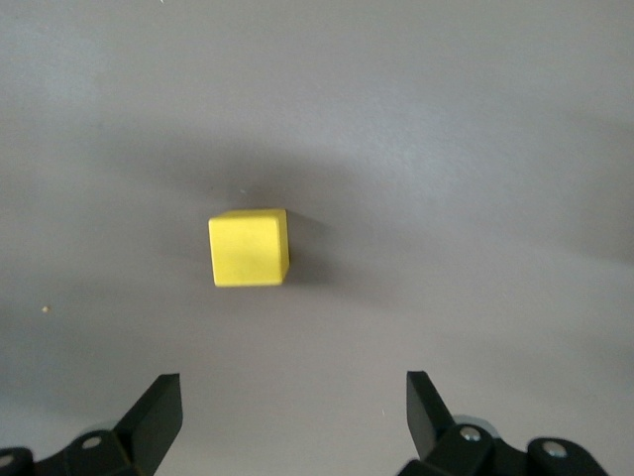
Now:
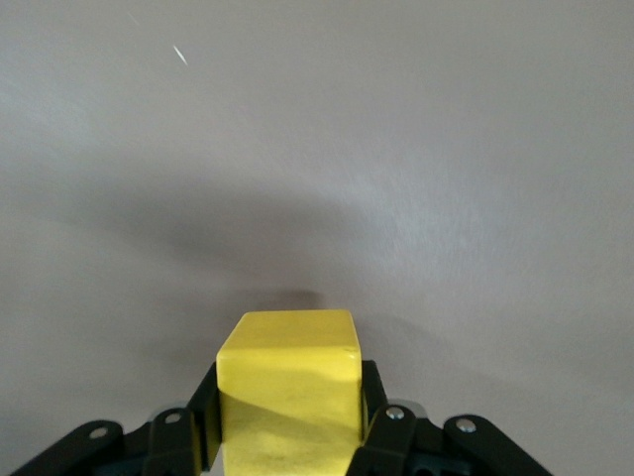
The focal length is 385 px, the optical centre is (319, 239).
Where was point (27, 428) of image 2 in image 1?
[94, 265]
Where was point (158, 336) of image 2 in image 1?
[169, 201]
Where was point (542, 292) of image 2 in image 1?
[424, 158]
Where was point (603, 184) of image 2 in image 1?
[465, 78]
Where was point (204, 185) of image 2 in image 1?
[190, 96]
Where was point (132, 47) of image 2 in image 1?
out of view
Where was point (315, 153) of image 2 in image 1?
[262, 68]
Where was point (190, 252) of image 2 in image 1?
[185, 143]
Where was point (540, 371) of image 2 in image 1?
[425, 213]
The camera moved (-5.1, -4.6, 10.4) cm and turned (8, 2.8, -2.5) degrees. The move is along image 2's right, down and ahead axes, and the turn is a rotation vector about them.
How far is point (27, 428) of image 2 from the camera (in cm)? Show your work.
Same point in image 1: (94, 265)
Lens distortion: small
Corrected for the turn = (94, 265) rotated by (-8, -2.8, 2.5) degrees = (61, 311)
Parallax in y = 311 - 428 = -117 px
Pixels from centre = 311 - 239 = 72 px
Depth = (focal length × move down - pixels from centre × move ahead) / parallax = (385 × (-4.6) - 72 × 10.4) / (-117) = (-1771 - 748.8) / (-117) = -2519.8 / (-117) = 21.5 cm
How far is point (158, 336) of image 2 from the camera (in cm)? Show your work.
Same point in image 1: (169, 201)
Lens distortion: small
Corrected for the turn = (169, 201) rotated by (-8, -2.8, 2.5) degrees = (148, 248)
Parallax in y = 248 - 336 = -88 px
Pixels from centre = 248 - 239 = 9 px
Depth = (focal length × move down - pixels from centre × move ahead) / parallax = (385 × (-4.6) - 9 × 10.4) / (-88) = (-1771 - 93.6) / (-88) = -1864.6 / (-88) = 21.2 cm
